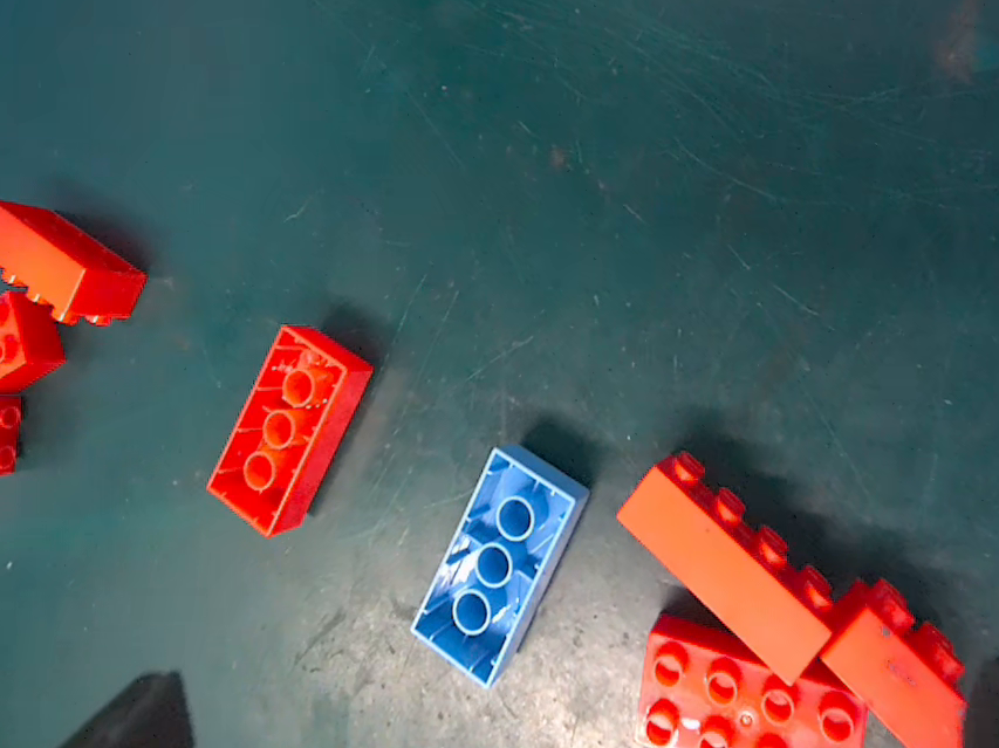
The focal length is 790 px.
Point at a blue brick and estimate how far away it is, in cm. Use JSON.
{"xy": [492, 577], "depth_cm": 25.8}
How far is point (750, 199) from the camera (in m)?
0.265
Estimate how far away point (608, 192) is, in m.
0.280
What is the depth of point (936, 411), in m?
0.242
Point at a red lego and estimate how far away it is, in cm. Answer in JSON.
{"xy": [313, 378], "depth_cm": 28.2}
